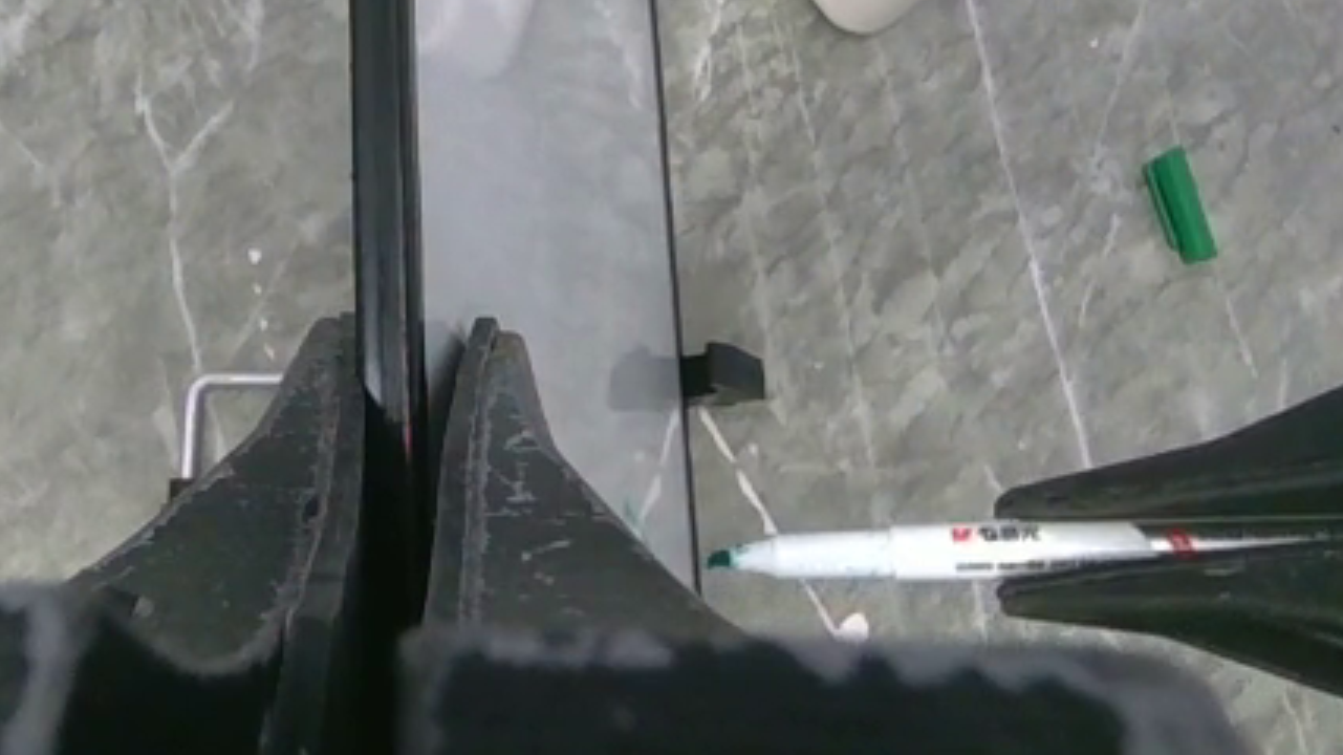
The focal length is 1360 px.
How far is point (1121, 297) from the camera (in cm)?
47.7
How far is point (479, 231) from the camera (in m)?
0.156
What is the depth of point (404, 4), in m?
0.139
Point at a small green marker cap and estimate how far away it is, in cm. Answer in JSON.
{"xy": [1165, 174], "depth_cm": 48.8}
